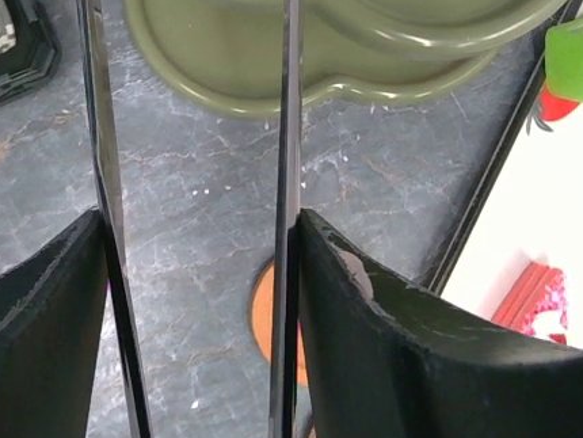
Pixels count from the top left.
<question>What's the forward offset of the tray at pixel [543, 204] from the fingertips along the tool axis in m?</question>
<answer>0.125 meters</answer>
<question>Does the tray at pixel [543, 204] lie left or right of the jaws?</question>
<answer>Right</answer>
